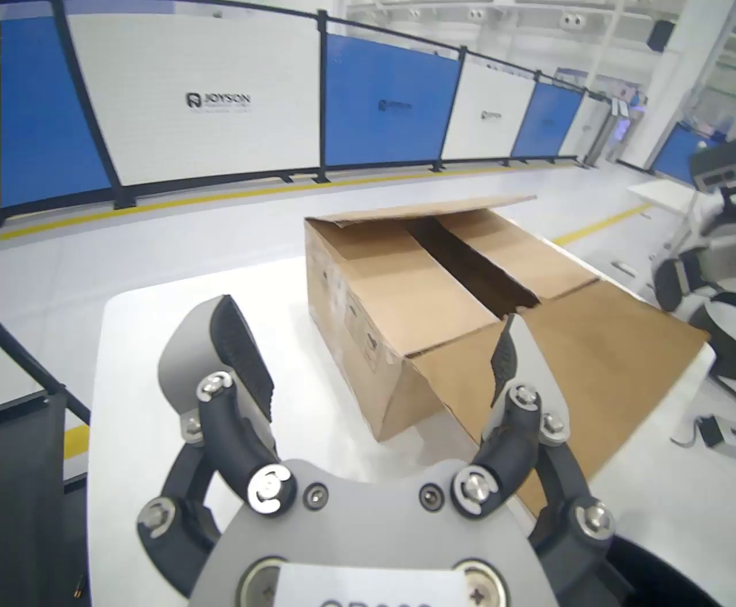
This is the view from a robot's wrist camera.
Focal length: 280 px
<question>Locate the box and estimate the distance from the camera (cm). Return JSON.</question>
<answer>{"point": [415, 287], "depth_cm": 27}</answer>
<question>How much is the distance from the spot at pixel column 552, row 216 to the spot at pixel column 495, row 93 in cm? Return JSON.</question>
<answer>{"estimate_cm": 157}</answer>
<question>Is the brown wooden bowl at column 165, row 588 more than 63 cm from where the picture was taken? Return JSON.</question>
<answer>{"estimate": null}</answer>
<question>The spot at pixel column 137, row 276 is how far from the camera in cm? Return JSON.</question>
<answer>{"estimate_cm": 132}</answer>
